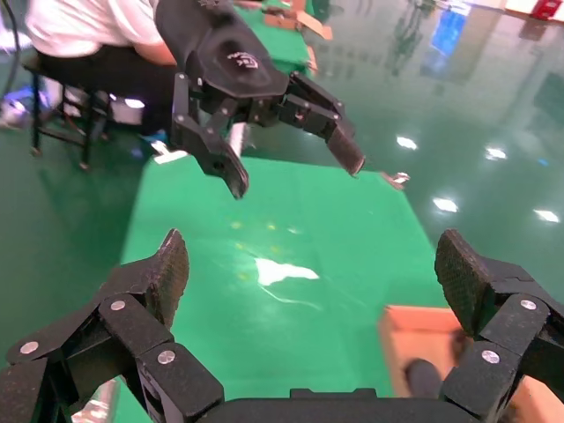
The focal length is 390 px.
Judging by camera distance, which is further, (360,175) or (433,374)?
(360,175)

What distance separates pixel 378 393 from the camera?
512 millimetres

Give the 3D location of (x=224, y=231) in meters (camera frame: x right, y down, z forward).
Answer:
(-0.102, 0.035, 0.684)

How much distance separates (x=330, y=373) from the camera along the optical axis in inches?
20.51

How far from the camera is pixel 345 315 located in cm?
59.9

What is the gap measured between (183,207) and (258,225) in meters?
0.142

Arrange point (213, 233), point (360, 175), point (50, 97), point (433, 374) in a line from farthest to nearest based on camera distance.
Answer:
1. point (50, 97)
2. point (360, 175)
3. point (213, 233)
4. point (433, 374)

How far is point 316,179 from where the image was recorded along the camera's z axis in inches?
33.96

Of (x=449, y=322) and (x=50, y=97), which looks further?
(x=50, y=97)

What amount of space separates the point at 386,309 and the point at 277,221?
26.3cm

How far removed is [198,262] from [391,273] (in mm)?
340

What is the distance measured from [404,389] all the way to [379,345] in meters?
0.083

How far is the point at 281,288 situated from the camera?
61.5cm

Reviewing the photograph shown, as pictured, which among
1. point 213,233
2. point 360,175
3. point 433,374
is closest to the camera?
point 433,374

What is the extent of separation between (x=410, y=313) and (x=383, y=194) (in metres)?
0.359

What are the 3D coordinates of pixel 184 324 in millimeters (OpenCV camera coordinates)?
(-136, 158, 534)

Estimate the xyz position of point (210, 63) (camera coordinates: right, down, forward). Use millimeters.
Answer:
(-56, -115, 300)

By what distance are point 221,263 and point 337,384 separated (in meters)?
0.257

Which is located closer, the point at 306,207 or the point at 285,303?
the point at 285,303

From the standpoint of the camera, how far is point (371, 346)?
0.565 m

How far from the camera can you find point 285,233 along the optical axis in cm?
71.0

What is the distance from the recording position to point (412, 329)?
587 millimetres

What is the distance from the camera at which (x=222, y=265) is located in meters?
0.626
